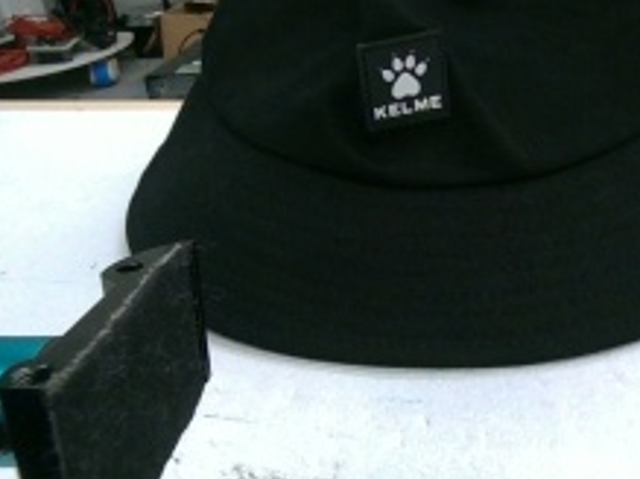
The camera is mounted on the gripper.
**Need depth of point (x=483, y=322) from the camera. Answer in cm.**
approximately 20 centimetres

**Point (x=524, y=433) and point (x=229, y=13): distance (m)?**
approximately 0.21 metres

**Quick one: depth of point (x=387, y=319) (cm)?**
approximately 21 centimetres

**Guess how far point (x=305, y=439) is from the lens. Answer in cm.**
approximately 18 centimetres

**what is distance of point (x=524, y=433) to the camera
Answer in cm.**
approximately 17 centimetres

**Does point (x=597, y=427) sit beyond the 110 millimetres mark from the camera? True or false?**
true

